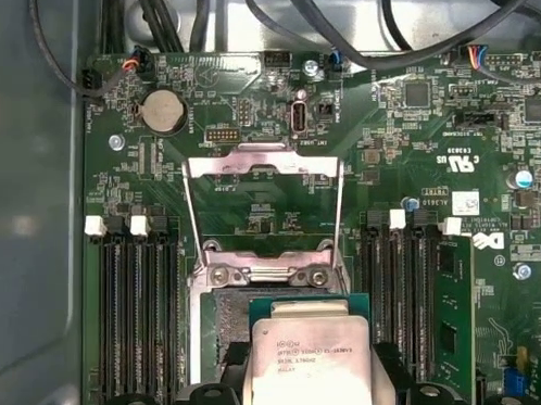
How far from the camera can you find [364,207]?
0.205 meters

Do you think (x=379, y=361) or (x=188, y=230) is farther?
(x=188, y=230)

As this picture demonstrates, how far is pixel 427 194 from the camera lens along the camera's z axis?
20.4 centimetres

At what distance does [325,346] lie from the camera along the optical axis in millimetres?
155

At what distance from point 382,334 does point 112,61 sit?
18.5 centimetres

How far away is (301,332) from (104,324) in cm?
10.4

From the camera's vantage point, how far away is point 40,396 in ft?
0.598

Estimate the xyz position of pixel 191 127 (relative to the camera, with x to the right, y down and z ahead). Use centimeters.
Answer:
(-3.8, -3.6, 21.0)

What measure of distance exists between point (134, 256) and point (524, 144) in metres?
0.194

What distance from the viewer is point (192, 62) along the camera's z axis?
21.1cm

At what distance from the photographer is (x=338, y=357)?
15.4 cm

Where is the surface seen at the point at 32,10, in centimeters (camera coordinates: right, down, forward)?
(-9.5, -7.6, 17.1)

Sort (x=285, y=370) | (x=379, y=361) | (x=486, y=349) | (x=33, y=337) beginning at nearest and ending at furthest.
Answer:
(x=379, y=361) → (x=285, y=370) → (x=33, y=337) → (x=486, y=349)

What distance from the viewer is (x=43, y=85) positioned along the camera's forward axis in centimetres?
18.2

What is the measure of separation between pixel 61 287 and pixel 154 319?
44 mm

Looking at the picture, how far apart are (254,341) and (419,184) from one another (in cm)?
10.8

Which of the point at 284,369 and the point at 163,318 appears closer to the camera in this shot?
the point at 284,369

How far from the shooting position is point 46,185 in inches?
7.31

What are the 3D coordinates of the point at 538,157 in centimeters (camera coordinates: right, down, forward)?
(12.9, -2.1, 20.2)

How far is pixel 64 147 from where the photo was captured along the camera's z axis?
20.0cm

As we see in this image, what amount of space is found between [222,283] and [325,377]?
0.227ft

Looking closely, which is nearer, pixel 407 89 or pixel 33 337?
pixel 33 337

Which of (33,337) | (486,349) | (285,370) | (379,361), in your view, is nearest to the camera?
(379,361)
